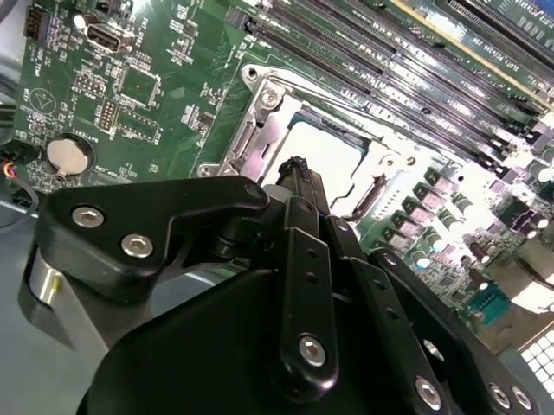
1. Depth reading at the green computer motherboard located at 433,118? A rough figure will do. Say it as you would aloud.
Seventeen centimetres.
